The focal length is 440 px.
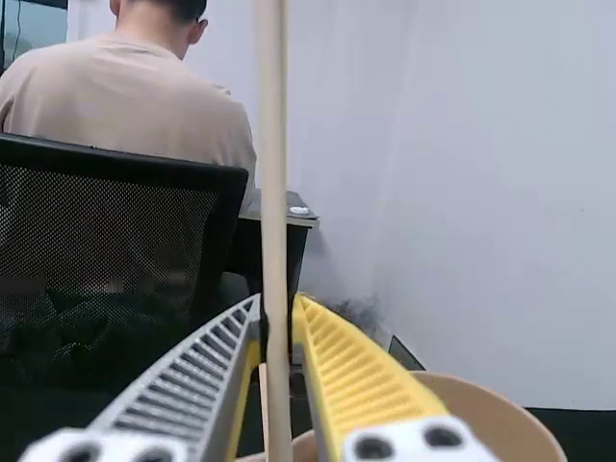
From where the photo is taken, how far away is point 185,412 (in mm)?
83

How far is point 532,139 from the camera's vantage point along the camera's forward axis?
92.8 cm

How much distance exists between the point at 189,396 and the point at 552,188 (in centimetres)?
94.5

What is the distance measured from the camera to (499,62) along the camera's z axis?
41.32 inches

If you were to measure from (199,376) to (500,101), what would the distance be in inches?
43.35

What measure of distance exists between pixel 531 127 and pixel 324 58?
0.82m

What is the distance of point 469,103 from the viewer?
111.7cm

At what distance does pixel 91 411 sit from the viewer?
0.39 metres

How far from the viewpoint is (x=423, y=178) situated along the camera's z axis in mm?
1227

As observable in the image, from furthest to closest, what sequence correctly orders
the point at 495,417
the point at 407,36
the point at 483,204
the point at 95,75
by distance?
the point at 407,36
the point at 483,204
the point at 95,75
the point at 495,417

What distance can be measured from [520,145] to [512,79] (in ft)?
0.55

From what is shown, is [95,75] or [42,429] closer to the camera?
[42,429]

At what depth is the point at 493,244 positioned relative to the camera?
0.97 meters

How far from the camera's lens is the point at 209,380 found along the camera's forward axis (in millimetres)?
92

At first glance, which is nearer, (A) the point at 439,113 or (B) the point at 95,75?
(B) the point at 95,75

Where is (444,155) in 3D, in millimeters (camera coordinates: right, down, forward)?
(391, -186, 1170)

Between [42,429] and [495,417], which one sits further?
[42,429]

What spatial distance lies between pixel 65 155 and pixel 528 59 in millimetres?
950

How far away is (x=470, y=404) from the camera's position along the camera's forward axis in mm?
196

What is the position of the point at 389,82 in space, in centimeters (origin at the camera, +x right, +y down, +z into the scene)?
(30.2, -47.2, 144.8)

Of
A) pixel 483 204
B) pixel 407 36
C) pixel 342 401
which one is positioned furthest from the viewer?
pixel 407 36

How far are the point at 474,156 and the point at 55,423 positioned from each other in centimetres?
100.2

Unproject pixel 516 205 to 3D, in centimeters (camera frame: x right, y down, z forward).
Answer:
(46.5, -4.2, 93.5)
